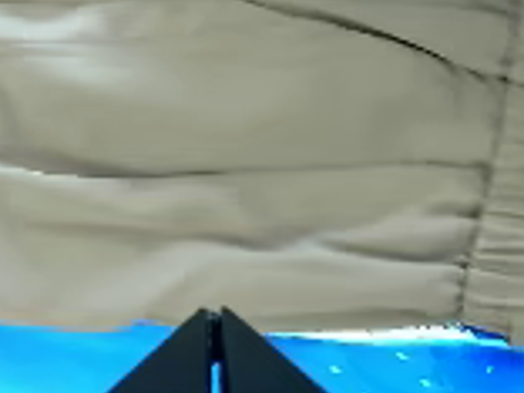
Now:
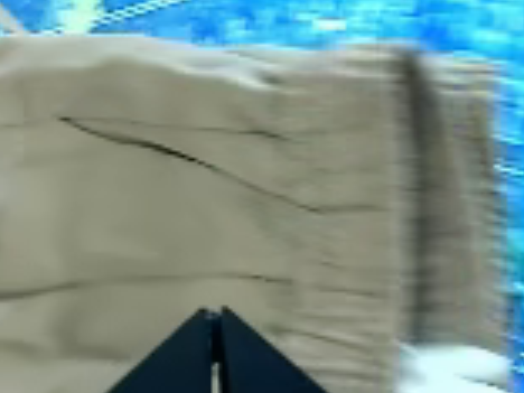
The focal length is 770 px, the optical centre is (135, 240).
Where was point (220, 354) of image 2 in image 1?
on the gripper
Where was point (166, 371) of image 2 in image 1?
on the gripper
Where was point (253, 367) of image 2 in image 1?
on the gripper
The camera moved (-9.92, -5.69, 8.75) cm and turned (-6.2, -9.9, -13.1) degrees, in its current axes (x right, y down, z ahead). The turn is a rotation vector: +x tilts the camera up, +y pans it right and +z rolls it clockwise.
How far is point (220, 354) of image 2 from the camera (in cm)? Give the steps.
Match in image 1: it moves with the camera, so can't triangulate
Depth by eye ≈ 14.5 cm
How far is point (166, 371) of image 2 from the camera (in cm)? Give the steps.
Match in image 1: it moves with the camera, so can't triangulate
Depth by eye ≈ 13.3 cm
